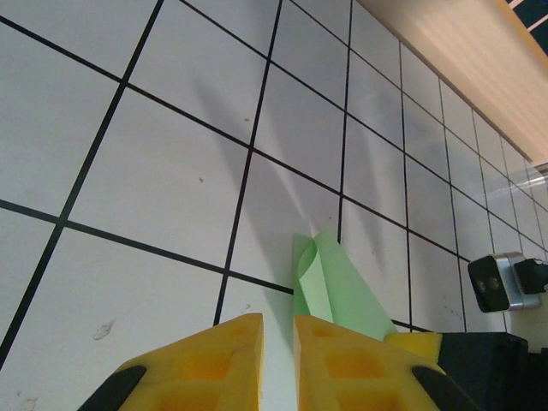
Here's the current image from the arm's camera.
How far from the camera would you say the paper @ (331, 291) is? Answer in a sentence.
The camera sees the paper @ (331, 291) at a depth of 10.6 inches.

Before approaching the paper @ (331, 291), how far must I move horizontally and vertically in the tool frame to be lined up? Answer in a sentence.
Aligning the claw with the paper @ (331, 291) in the tool frame takes 1.8 inches to the right and 4.3 inches down.

